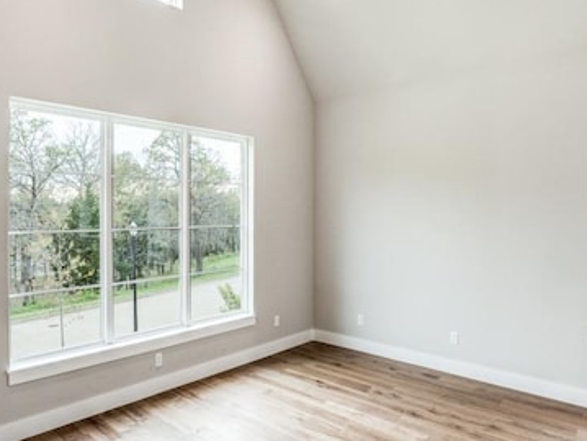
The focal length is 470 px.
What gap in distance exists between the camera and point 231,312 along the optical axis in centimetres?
471

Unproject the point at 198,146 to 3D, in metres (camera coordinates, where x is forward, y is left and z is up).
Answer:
(4.36, 0.91, 0.70)

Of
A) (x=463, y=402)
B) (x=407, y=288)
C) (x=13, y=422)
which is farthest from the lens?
(x=407, y=288)

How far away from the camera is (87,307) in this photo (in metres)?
3.48

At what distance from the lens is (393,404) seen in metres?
3.80

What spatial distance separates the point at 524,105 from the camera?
415cm

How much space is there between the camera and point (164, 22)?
3.91 metres

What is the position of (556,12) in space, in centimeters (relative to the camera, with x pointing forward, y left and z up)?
(374, -201, 160)

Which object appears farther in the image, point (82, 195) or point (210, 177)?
point (210, 177)

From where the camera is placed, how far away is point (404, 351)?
487cm

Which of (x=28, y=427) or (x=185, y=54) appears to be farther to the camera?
(x=185, y=54)

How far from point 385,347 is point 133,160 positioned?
126 inches

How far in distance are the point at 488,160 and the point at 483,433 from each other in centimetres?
231

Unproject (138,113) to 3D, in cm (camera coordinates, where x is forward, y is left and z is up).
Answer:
(372, 127, 87)

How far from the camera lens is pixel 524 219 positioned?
164 inches

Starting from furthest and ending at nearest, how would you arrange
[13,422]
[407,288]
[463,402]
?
[407,288] > [463,402] > [13,422]

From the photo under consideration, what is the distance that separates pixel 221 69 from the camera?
14.5 feet

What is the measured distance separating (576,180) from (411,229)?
1.48 metres

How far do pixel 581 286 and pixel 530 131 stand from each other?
1.34 meters

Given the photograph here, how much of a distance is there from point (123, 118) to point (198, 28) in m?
1.18

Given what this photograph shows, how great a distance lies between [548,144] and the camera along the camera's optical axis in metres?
4.02

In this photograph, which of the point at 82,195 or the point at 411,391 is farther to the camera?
the point at 411,391

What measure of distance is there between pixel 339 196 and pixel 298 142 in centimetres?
78
